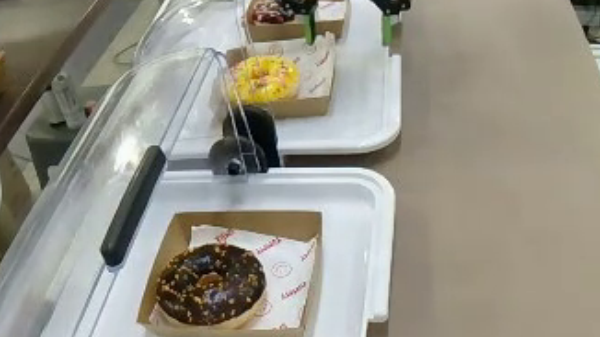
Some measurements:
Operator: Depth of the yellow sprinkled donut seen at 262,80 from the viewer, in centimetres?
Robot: about 77.3 centimetres
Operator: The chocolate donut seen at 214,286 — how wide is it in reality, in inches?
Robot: about 3.6 inches
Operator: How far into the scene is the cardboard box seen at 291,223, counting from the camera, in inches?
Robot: about 23.8 inches
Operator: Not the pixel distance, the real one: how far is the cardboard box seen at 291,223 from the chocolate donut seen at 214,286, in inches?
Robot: about 3.8 inches
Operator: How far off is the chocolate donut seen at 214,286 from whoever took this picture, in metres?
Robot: about 0.553 metres
